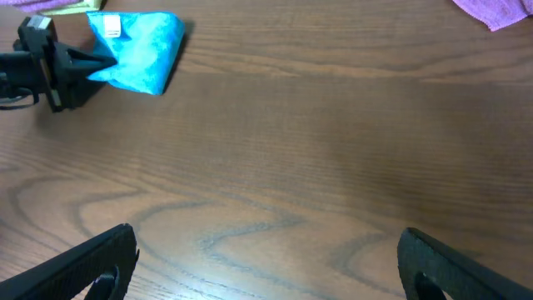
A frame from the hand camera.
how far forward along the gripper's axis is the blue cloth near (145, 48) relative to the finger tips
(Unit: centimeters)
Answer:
32.9
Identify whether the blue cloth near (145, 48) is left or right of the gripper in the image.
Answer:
left
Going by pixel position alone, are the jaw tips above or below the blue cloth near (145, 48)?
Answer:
below
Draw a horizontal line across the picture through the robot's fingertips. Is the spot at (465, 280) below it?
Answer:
yes
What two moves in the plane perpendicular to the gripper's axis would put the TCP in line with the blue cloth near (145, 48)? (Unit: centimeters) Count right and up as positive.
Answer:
(-16.9, 4.2)
